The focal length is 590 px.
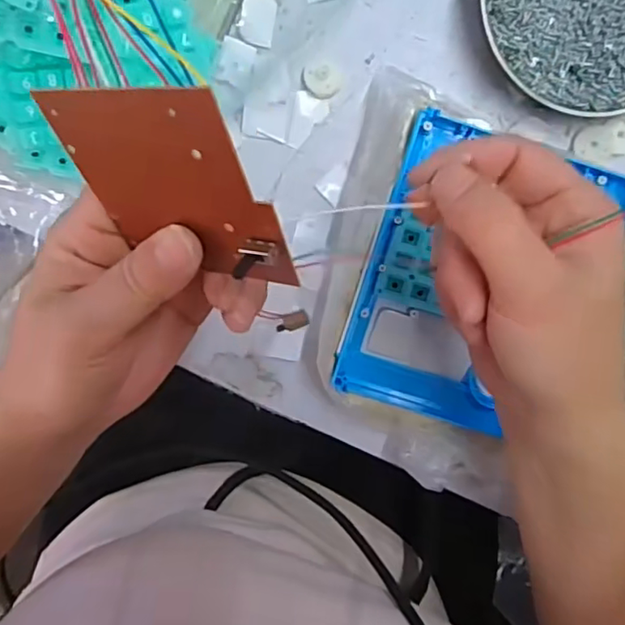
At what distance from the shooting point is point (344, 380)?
34.2 cm

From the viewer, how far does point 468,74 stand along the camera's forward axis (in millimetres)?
349

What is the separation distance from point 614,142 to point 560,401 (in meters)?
0.211

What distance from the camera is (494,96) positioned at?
35.1 centimetres

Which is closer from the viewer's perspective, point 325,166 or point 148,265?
point 148,265

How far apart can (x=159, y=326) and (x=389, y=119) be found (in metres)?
0.173

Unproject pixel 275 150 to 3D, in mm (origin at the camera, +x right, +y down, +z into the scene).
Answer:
(-21, -100, 359)

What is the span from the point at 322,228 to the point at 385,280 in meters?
0.058

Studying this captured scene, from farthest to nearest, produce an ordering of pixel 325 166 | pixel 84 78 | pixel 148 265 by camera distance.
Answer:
pixel 325 166, pixel 148 265, pixel 84 78

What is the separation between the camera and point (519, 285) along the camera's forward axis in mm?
203

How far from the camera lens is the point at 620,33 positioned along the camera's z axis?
313 mm

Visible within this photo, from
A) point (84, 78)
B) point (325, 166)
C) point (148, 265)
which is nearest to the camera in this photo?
point (84, 78)

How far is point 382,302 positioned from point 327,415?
0.296ft

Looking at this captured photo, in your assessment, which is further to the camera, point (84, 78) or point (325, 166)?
point (325, 166)

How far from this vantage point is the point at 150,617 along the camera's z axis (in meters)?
0.251

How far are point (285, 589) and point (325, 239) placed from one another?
0.639 feet

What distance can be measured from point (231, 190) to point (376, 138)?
17.9 centimetres

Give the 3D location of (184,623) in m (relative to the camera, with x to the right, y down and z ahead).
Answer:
(-0.050, 0.124, 0.249)

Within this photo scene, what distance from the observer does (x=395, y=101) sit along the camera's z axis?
1.076 ft

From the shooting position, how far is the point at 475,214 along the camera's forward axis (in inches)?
7.96

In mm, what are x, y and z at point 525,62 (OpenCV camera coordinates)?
(123, -144, 325)

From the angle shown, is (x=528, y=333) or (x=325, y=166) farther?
(x=325, y=166)

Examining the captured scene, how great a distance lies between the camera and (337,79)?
1.150 ft
